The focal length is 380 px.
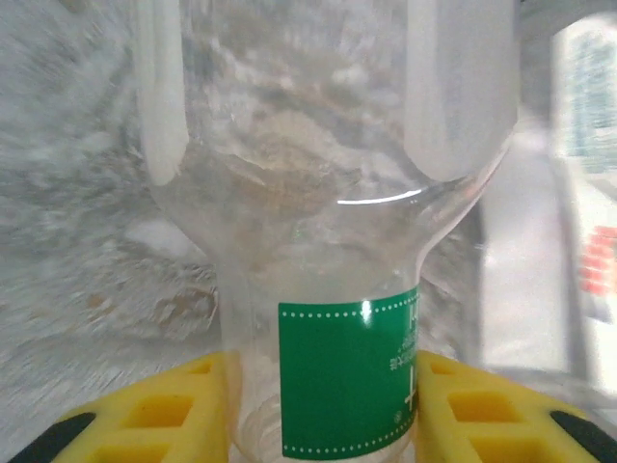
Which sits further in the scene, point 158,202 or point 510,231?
point 510,231

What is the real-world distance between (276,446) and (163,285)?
83 mm

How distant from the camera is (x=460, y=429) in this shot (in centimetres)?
5.7

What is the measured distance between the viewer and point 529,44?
0.599 ft

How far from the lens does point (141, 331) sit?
130mm

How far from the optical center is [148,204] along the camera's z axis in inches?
5.31

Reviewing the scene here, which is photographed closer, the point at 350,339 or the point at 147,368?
the point at 350,339

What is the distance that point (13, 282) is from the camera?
123 mm

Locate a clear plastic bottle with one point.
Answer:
(337,289)

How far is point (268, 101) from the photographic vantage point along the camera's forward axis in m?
0.149

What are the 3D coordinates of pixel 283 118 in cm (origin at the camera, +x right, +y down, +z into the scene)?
(-1.2, -4.5, 15.0)

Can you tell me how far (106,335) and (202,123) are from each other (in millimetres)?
82

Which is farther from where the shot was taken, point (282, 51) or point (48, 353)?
point (282, 51)

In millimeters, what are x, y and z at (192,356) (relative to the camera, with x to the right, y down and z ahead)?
(-43, 44, 133)

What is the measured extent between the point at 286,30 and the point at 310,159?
55 millimetres

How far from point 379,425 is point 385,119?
128 millimetres

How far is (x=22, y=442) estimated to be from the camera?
0.390 feet

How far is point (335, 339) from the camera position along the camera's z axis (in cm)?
6.4
